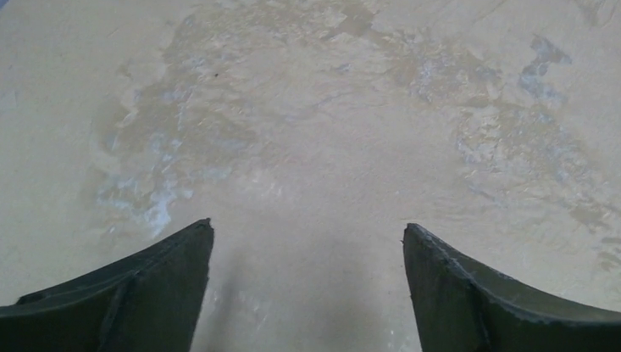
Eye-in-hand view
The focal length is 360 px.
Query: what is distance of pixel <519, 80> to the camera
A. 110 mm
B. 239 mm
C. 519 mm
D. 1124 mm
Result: B
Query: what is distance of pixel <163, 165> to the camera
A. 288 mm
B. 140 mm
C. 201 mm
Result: C
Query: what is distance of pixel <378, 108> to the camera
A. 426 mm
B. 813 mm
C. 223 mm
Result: C
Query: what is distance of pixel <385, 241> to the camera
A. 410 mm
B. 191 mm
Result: B
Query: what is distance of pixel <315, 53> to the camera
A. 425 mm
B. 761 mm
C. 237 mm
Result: C
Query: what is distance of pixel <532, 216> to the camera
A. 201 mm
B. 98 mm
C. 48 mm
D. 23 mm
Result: A
